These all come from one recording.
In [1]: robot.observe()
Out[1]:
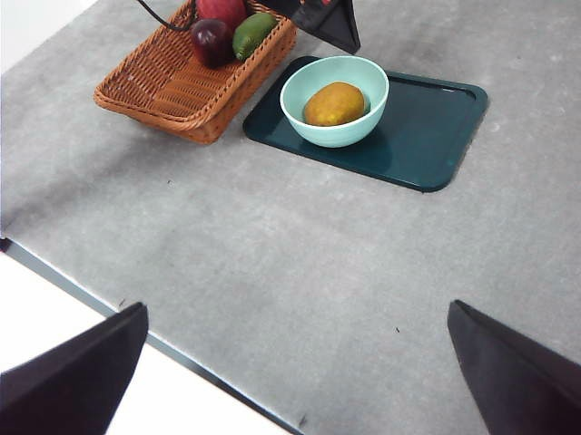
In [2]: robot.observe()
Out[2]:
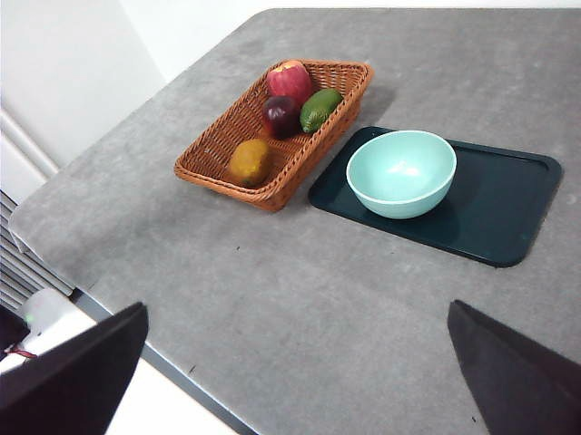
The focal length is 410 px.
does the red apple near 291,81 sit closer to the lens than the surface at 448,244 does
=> No.
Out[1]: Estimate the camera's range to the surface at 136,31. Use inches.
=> 28.7
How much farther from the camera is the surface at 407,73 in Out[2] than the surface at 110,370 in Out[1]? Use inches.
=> 22.5
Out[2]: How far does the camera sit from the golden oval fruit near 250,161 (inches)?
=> 21.5
